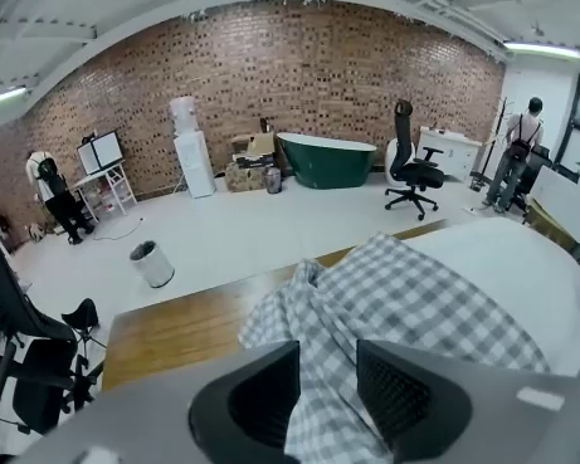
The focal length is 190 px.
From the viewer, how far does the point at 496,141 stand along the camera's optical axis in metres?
2.56

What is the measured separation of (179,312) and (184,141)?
2708mm

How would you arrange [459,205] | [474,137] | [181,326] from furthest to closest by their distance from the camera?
[474,137] → [459,205] → [181,326]

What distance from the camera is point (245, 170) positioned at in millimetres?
2689

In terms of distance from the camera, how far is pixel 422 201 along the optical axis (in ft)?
7.25

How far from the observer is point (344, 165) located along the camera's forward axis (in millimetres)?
2443

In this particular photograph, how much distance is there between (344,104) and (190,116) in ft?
7.11

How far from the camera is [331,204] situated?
227.8cm

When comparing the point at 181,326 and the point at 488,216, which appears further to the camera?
the point at 488,216

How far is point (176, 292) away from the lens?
143.0 centimetres

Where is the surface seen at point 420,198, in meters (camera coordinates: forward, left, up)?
(2.089, -1.637, 0.477)

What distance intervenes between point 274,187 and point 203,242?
47.30 inches

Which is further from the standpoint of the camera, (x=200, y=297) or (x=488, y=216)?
(x=488, y=216)

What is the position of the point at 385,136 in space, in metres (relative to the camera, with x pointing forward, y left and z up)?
(2.899, -1.565, 1.699)

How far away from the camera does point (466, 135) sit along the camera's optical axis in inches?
111.16

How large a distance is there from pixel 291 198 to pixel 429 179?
5.494ft

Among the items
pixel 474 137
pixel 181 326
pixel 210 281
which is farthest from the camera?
pixel 474 137

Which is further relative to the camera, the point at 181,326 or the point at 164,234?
the point at 164,234

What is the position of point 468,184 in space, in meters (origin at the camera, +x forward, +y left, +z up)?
(2.778, -3.447, 1.074)

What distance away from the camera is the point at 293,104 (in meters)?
2.63

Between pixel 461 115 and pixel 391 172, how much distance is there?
277.1 cm

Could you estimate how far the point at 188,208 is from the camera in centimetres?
260.8

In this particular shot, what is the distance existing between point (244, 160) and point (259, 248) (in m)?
1.48
